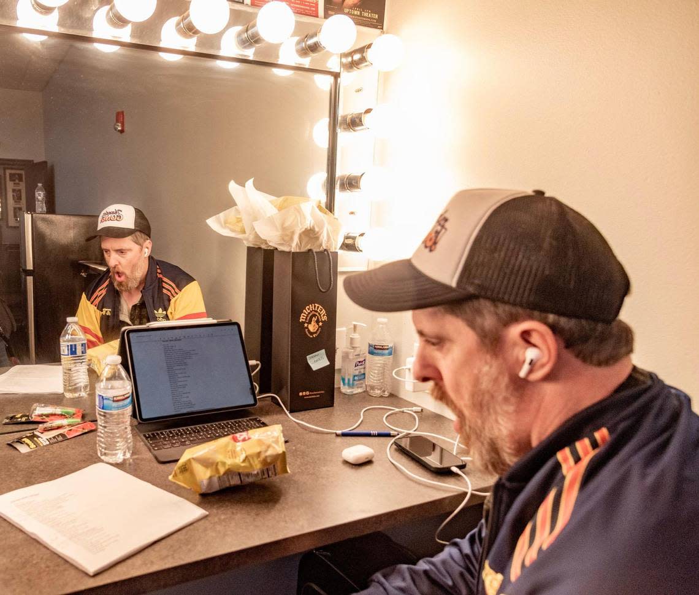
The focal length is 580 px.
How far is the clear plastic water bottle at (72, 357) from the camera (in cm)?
144.6
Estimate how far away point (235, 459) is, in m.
1.032
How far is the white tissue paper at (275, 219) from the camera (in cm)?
150.3
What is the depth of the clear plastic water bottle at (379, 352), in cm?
166.6
